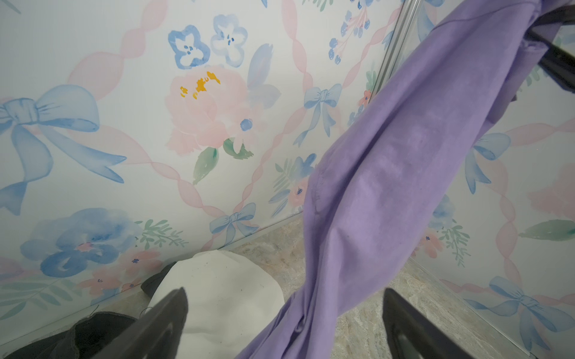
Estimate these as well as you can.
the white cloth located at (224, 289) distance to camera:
43.4 centimeters
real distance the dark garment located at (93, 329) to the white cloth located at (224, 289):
21.2 centimeters
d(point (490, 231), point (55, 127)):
93.0 centimeters
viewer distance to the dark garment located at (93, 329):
26.5 centimeters
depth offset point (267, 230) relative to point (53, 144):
37.7 centimeters
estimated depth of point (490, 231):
53.8 centimeters
